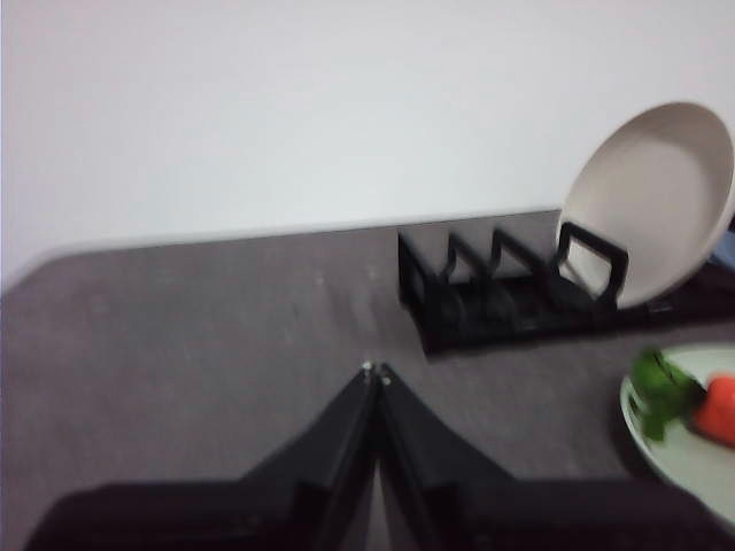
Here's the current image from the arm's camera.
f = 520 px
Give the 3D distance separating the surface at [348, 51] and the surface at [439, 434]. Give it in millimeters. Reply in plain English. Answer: Straight line: 706 millimeters.
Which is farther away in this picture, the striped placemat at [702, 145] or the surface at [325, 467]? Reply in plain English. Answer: I don't see any striped placemat in this image.
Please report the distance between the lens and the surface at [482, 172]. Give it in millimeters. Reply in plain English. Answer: Roughly 813 millimeters.
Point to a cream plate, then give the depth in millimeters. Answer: [656, 195], 490 millimeters
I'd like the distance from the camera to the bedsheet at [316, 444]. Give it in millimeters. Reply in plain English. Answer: No bedsheet in view, so I can't say.
